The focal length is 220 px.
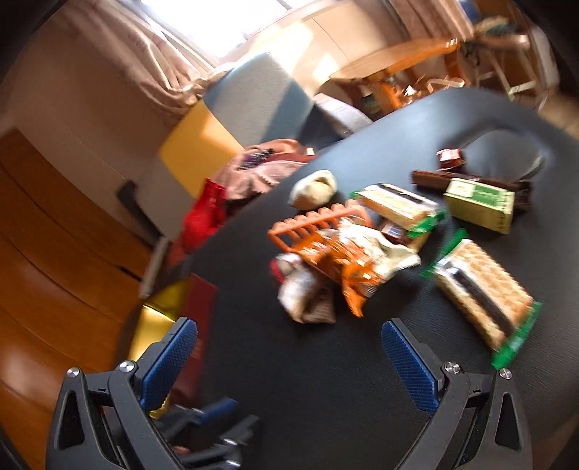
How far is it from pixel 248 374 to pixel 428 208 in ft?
0.92

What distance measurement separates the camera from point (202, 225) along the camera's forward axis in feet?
2.60

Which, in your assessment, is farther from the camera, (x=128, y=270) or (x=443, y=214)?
(x=128, y=270)

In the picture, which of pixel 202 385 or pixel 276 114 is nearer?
pixel 202 385

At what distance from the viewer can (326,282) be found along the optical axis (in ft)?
0.76

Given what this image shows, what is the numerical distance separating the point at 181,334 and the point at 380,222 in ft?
0.77

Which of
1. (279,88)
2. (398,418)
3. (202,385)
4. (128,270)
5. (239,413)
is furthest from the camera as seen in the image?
(128,270)

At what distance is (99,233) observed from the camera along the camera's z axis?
1.25 metres

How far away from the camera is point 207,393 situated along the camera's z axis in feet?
0.89

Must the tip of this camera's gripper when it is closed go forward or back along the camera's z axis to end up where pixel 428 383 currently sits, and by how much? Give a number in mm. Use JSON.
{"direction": "back", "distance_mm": 70}

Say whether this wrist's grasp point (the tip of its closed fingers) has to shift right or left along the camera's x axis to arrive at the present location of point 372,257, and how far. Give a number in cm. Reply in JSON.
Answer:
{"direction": "right", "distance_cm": 7.2}

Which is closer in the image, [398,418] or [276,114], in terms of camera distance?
[398,418]

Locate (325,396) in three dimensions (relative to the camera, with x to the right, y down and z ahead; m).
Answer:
(0.034, 0.134, 0.176)

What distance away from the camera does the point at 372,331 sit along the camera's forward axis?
0.19m

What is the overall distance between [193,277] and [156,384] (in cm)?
33.1

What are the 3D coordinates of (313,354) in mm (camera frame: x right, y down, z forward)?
(26, 103, 212)

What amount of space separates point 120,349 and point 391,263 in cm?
117.5

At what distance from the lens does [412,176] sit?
233 mm

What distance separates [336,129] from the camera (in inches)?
33.49

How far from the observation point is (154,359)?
2.76 inches

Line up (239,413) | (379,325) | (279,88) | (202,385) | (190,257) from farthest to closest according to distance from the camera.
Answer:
(279,88) → (190,257) → (202,385) → (239,413) → (379,325)

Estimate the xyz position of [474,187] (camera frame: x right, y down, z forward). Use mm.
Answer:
(179, -64, 152)

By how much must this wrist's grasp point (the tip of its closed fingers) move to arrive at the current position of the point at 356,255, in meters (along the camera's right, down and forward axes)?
(0.056, -0.035, 0.054)

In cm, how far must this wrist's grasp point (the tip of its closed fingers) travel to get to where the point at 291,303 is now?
10.5

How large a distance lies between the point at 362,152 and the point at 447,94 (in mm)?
258

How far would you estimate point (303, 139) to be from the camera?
877 mm

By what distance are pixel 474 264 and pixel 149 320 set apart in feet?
2.16
